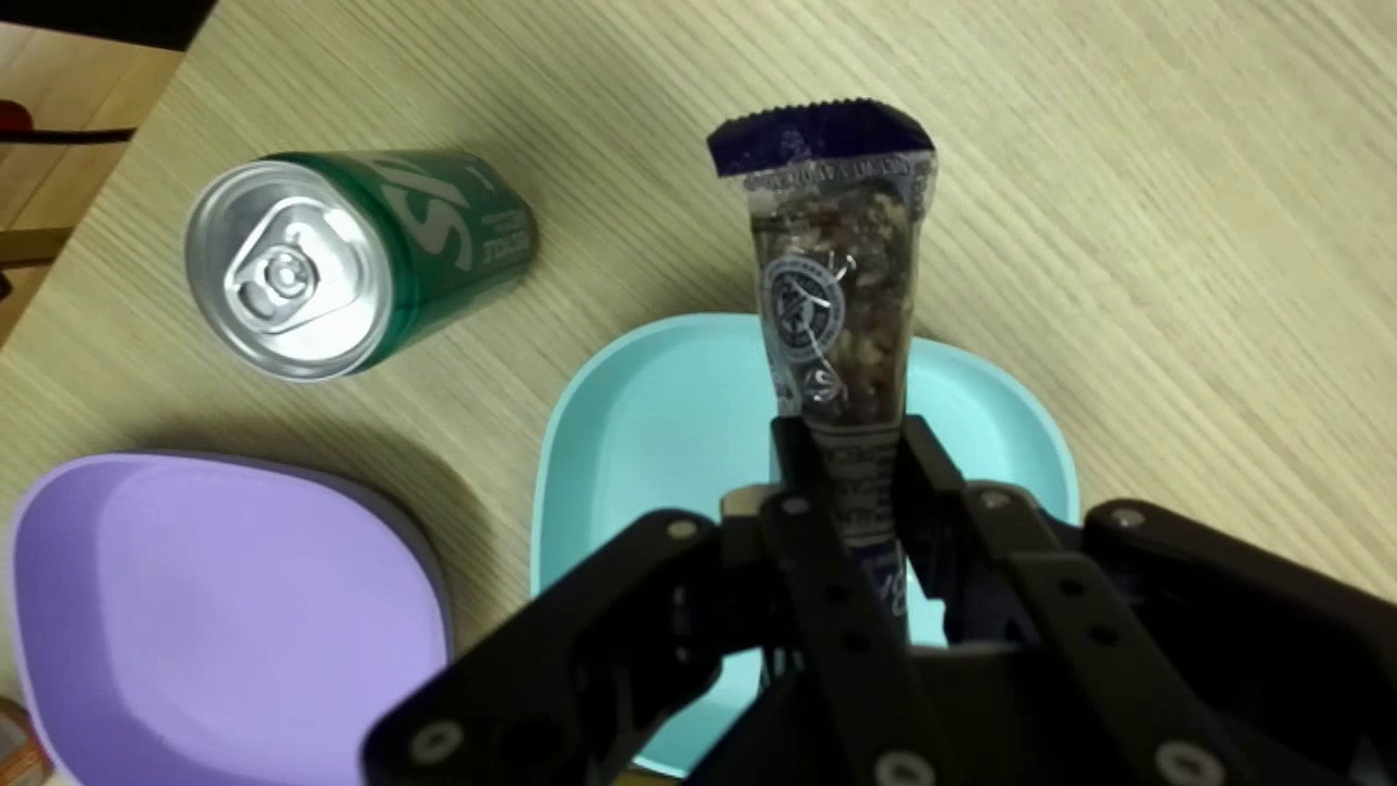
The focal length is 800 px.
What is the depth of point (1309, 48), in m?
0.248
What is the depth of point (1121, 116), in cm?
25.9
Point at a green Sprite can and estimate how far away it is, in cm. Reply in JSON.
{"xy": [346, 243], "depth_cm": 19.0}
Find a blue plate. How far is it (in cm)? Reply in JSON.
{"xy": [657, 443], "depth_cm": 30.4}
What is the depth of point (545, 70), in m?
0.275
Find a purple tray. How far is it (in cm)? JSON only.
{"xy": [230, 612], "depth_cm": 34.8}
